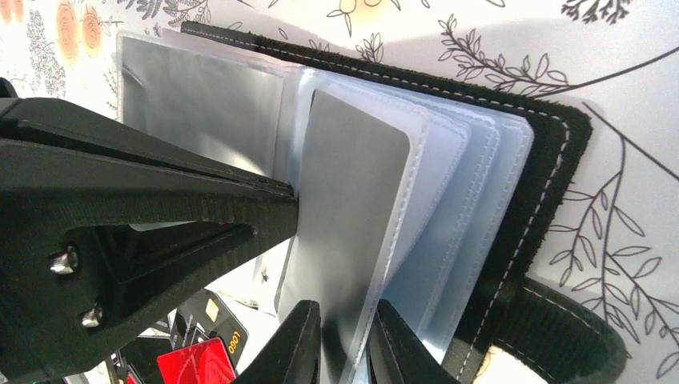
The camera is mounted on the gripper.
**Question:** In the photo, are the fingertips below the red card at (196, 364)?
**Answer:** No

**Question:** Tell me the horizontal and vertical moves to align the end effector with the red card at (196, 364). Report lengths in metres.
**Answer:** Left by 0.086m, then down by 0.098m

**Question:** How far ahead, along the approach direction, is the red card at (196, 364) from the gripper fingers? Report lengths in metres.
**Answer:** 0.060m

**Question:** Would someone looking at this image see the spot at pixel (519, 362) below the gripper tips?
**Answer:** Yes

